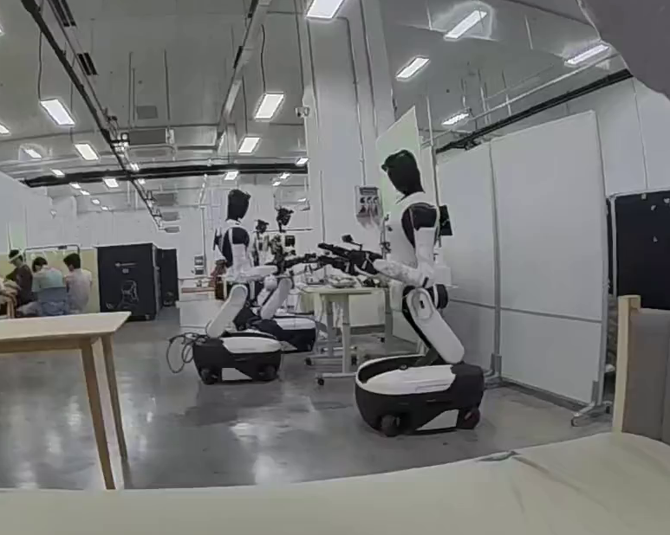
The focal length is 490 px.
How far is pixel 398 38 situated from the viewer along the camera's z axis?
25.994ft

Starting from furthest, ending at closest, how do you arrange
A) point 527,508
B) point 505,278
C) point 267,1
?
point 267,1 → point 505,278 → point 527,508

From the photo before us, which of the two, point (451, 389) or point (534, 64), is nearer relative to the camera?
point (451, 389)

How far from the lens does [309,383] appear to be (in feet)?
12.367

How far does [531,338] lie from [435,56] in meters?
6.989

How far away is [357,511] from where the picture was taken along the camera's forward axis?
35.38 inches

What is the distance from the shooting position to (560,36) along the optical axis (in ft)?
25.860

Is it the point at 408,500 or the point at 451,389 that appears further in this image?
the point at 451,389

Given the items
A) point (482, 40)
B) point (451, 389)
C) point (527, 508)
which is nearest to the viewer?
point (527, 508)

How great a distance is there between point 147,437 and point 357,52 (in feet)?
17.641

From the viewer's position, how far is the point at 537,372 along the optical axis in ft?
10.231

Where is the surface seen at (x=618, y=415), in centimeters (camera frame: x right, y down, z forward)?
(84.8, 39.6, 127.2)

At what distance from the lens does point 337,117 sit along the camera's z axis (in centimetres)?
608.2

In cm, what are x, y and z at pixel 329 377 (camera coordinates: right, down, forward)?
(-2.7, 85.4, 380.6)

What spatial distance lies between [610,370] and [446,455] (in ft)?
4.454

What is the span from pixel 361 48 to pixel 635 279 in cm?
424.5

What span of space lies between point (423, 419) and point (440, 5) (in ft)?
22.659

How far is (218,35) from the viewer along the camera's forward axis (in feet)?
24.330

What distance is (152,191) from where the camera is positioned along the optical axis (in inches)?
300.43

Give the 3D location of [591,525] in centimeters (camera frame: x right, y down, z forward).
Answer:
(50.7, 45.5, 77.4)

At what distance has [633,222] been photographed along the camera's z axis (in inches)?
159.26

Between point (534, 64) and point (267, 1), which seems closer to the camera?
point (267, 1)

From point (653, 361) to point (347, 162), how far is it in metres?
5.214
